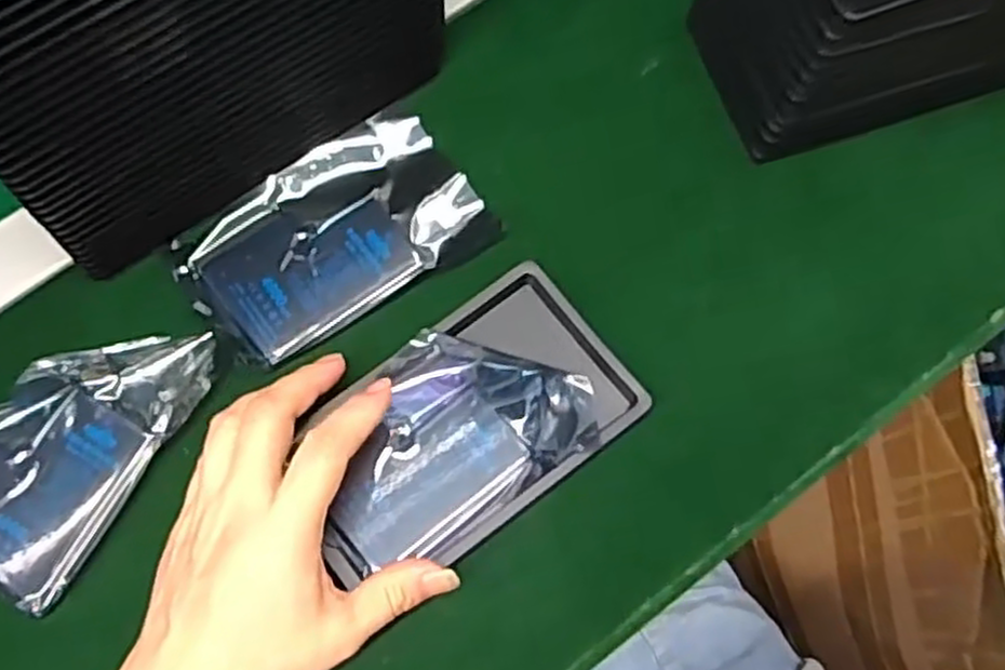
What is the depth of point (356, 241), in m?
0.397
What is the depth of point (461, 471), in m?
0.357
